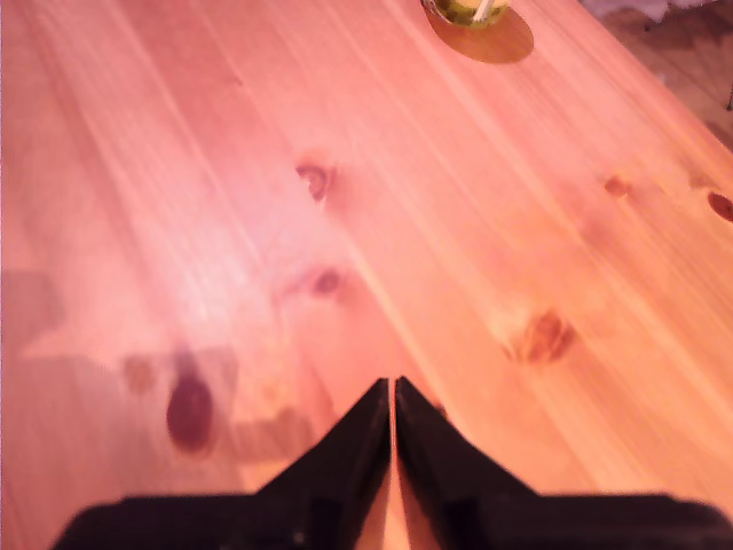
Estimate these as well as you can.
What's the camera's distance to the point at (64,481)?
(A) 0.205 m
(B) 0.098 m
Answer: A
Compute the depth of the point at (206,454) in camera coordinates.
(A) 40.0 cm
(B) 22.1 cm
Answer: B
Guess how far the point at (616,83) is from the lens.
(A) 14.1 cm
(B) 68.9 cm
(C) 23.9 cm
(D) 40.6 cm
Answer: D
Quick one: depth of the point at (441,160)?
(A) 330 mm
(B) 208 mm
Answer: A
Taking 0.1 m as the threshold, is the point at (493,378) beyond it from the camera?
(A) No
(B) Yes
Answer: B
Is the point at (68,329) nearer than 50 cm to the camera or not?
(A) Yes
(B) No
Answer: A
